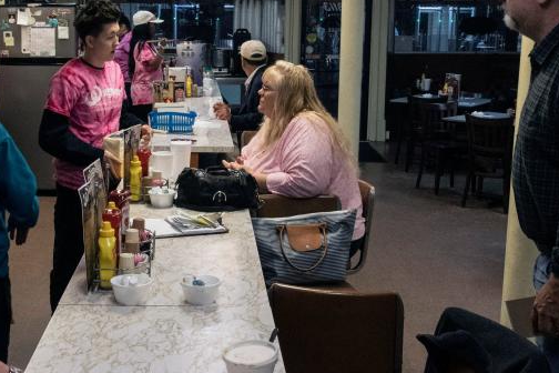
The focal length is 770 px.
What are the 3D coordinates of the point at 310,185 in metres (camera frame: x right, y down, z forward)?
(0.15, 0.00, 3.80)

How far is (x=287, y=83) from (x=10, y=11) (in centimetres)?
448

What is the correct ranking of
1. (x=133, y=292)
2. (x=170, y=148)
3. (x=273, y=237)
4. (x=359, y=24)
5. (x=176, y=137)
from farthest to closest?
(x=359, y=24)
(x=176, y=137)
(x=170, y=148)
(x=273, y=237)
(x=133, y=292)

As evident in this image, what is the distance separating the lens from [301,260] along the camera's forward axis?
310 cm

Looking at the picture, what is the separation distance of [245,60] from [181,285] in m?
4.70

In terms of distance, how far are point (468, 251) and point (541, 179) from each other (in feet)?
13.4

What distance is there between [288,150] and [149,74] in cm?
406

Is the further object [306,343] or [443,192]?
[443,192]

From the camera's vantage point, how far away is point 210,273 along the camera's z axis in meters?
2.55

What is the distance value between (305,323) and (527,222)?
2.39 feet

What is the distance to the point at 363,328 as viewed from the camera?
2384 mm

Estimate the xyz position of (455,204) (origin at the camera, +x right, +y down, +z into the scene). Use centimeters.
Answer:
(173, 17, 788)

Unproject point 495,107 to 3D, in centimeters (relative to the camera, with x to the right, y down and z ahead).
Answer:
(288, -108, 1062)

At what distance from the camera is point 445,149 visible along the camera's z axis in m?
8.47

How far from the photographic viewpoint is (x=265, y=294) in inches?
93.5

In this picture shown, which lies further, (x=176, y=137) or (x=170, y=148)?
(x=176, y=137)

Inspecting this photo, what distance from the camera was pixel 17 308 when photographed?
15.2 ft

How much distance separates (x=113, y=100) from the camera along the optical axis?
392cm

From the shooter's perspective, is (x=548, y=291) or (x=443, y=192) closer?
(x=548, y=291)

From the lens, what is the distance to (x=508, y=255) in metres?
3.86

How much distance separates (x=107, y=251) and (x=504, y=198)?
6268mm

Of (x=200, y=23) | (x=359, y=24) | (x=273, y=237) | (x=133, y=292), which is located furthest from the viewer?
(x=200, y=23)

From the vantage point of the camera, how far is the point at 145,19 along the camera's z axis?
25.2 ft
